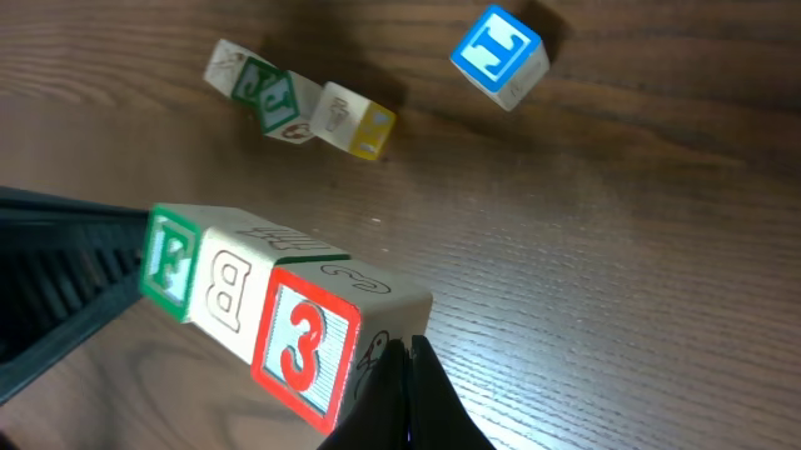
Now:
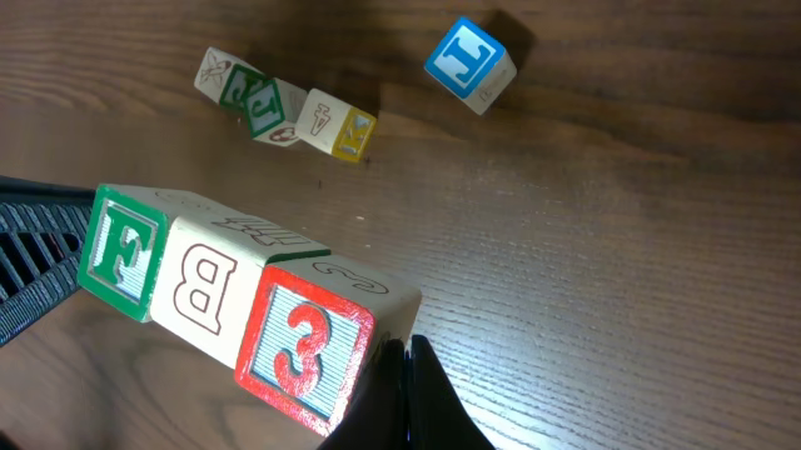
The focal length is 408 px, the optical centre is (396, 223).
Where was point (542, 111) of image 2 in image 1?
[577, 108]
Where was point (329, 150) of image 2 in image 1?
[346, 147]
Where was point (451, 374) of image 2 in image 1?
[470, 388]
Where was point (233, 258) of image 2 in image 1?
[248, 261]
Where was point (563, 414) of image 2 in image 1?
[596, 438]
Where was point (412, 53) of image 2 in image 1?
[436, 45]
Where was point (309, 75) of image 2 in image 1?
[326, 70]
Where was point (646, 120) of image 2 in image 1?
[695, 118]
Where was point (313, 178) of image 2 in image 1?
[327, 177]
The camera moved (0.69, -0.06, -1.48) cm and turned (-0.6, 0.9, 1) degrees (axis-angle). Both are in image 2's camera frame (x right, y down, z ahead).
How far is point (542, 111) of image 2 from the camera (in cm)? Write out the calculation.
Same point in image 1: (577, 108)
Lens distortion: small
Corrected for the turn = (577, 108) rotated by (0.6, -0.9, -1) degrees = (568, 101)
Disparity in x = 568 - 542 = 26 px
Pixels from centre = 568 - 396 = 172 px
Depth = (focal length · move right - pixels from centre · move ahead) / disparity = (408 · 0.69 - 172 · (-1.48)) / 26 = (281.52 - (-254.56)) / 26 = 536.08 / 26 = 20.6 cm
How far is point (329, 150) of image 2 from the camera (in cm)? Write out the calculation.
Same point in image 1: (346, 147)
Lens distortion: small
Corrected for the turn = (346, 147) rotated by (0.6, -0.9, -1) degrees = (338, 143)
Disparity in x = 338 - 329 = 9 px, too small to triangulate
Depth ≈ 22.4 cm
